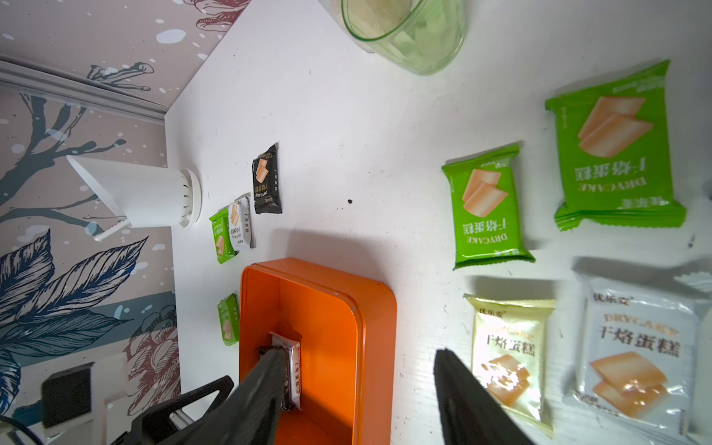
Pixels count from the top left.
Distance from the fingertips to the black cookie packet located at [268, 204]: 29.3 centimetres.
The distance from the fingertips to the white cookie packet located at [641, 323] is 15.8 centimetres.
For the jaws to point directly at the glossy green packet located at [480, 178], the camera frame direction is up.
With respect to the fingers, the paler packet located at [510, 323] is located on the right.
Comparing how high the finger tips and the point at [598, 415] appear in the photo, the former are higher.
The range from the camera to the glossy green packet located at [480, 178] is 18.1 centimetres.
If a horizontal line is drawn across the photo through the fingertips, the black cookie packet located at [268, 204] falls above it.
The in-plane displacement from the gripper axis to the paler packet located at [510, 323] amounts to 10.5 centimetres right and 4.8 centimetres down.
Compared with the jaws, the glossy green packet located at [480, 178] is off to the right.
